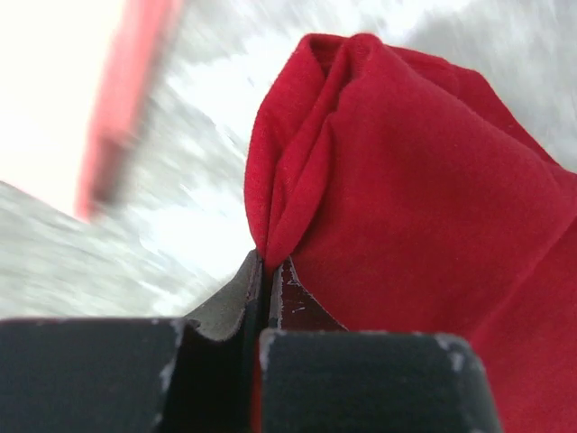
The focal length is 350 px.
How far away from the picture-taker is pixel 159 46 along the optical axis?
184mm

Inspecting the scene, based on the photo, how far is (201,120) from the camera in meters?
0.191

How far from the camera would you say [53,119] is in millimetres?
171

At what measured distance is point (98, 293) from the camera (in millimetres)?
225

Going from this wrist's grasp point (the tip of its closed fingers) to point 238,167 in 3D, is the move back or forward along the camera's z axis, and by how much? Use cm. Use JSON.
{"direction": "forward", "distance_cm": 4.5}

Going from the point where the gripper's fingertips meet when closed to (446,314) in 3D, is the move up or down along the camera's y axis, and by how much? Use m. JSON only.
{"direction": "down", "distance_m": 0.027}

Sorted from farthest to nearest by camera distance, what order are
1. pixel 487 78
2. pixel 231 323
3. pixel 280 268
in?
pixel 487 78
pixel 280 268
pixel 231 323

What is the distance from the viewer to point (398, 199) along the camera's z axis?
0.475 ft

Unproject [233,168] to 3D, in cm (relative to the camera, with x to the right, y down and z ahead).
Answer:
(-2.9, -2.8, 19.5)

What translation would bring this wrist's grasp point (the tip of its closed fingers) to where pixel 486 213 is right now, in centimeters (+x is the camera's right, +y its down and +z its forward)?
(9.3, -2.0, 0.4)

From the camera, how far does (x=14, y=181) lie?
0.182 metres

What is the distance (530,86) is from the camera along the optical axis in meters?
0.168

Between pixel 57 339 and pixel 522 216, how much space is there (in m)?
0.176

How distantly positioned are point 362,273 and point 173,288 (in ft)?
0.407

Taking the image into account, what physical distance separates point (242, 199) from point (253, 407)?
135mm

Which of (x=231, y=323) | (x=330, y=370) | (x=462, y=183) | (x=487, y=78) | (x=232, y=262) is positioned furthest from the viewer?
(x=232, y=262)

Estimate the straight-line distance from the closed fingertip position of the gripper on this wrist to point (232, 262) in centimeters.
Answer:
6.5

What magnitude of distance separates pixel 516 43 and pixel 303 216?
0.449 feet

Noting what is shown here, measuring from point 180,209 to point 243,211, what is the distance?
0.122 feet

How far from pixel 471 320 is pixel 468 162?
0.077 metres

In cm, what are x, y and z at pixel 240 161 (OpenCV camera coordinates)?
(-2.6, -3.1, 19.3)

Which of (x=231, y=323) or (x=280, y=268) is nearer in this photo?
(x=231, y=323)

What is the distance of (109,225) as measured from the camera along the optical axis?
8.35 inches

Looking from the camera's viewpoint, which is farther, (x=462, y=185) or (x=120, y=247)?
(x=120, y=247)

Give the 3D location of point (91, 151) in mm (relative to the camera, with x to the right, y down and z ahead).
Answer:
(-103, -36, 184)

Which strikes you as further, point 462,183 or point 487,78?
point 487,78

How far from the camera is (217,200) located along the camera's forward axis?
20.0 centimetres
